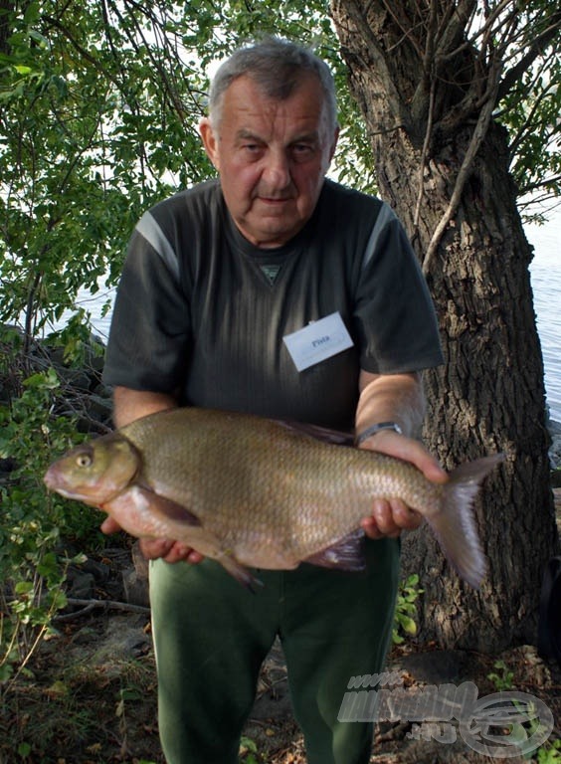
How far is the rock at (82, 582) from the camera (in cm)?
444.5
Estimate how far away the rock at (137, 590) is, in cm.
437.9
